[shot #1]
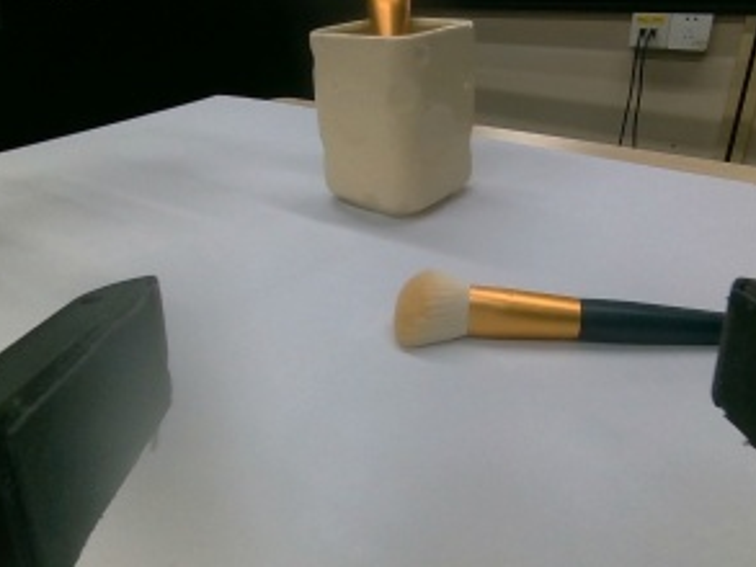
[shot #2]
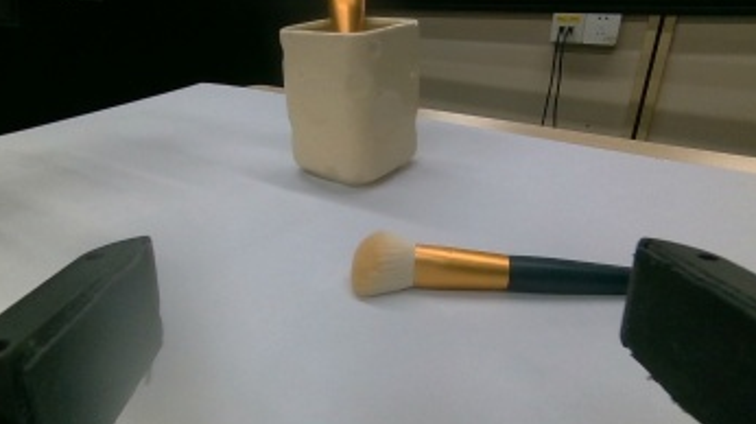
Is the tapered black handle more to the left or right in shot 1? Right.
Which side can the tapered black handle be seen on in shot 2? Right.
